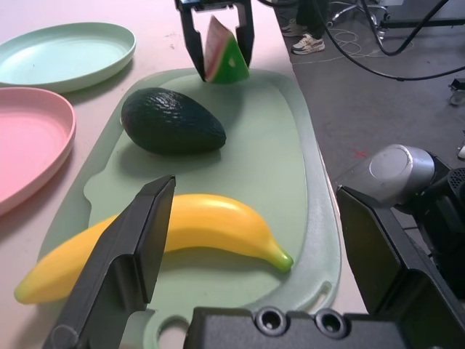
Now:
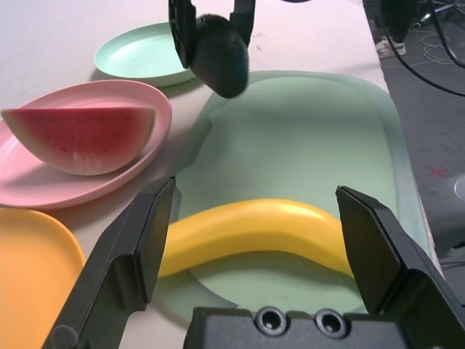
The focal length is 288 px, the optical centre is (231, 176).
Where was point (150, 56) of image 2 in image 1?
[53, 60]
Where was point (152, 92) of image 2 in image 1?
[55, 99]
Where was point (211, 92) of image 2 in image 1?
[122, 96]
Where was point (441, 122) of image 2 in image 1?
[359, 109]
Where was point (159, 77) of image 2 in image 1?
[61, 82]
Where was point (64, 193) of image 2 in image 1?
out of view
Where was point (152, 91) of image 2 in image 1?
[54, 99]
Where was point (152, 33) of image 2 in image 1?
[55, 35]
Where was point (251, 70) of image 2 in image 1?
[165, 70]
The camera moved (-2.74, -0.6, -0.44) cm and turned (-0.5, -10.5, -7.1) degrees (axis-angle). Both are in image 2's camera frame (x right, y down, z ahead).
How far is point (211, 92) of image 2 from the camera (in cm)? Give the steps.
Same point in image 1: (122, 96)
Lens distortion: small
Without the rotation = (122, 96) rotated by (0.5, 10.5, 7.1) degrees = (189, 88)
Shift in x = 189 − 211 = -22 px
Pixels from centre = 189 − 231 = -42 px
Depth = (focal length × move right − pixels from centre × move ahead) / shift = (288 × (-2.74) − (-42) × (-0.44)) / (-22) = (-789.12 − 18.48) / (-22) = -807.6 / (-22) = 36.7 cm
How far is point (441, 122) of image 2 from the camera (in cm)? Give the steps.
Same point in image 1: (359, 109)
Lens distortion: small
Without the rotation = (359, 109) rotated by (0.5, 10.5, 7.1) degrees = (438, 120)
Shift in x = 438 − 441 = -3 px, too small to triangulate
Depth by eye ≈ 141.9 cm
